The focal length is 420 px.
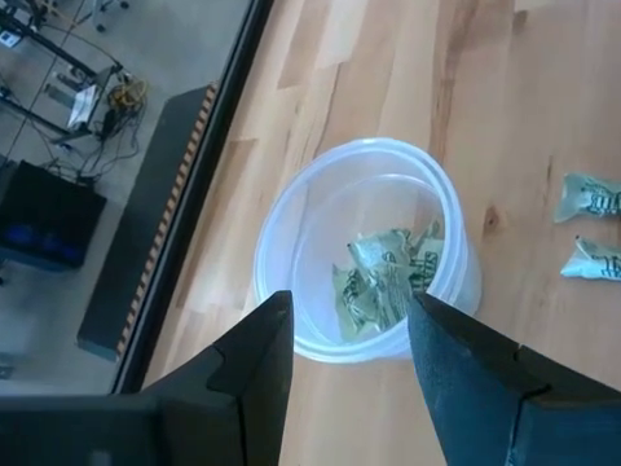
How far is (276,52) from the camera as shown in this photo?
0.44 meters

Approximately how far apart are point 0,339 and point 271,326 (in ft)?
10.80

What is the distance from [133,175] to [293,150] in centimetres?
225.9

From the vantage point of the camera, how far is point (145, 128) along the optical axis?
2.52 metres

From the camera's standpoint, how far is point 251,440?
6.5 centimetres

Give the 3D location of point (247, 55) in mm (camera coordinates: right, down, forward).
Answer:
(-68, -194, 458)

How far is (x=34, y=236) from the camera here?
2.21 metres

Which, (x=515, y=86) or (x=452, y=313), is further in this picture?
(x=515, y=86)

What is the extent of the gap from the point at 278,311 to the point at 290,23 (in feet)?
1.40

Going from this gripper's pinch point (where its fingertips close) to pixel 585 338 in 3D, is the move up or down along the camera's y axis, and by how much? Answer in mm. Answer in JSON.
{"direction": "down", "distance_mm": 29}

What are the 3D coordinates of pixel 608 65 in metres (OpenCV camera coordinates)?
(0.168, -0.094, 0.233)

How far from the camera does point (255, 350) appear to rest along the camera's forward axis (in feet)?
0.24

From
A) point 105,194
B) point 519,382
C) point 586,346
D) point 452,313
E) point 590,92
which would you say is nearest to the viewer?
point 519,382

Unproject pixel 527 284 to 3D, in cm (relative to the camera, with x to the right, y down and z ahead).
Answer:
(11.3, 2.7, 21.6)

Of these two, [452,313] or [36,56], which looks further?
[36,56]

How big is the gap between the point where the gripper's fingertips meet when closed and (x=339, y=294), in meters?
0.11

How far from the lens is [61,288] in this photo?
7.923 feet

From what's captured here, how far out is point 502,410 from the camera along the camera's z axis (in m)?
0.06

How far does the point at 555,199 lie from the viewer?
0.732ft

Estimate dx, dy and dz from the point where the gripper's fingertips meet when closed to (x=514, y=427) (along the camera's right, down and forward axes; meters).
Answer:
(0.018, 0.008, -0.050)

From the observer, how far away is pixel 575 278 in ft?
0.67

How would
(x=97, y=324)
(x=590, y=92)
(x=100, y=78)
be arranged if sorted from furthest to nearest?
(x=100, y=78) > (x=97, y=324) > (x=590, y=92)

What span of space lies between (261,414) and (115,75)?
10.947 ft

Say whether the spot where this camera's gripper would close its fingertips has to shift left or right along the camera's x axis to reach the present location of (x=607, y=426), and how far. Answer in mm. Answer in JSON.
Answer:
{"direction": "right", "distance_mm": 20}

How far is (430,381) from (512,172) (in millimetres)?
191

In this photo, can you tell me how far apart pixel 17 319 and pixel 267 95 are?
2917mm

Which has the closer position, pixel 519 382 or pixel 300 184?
pixel 519 382
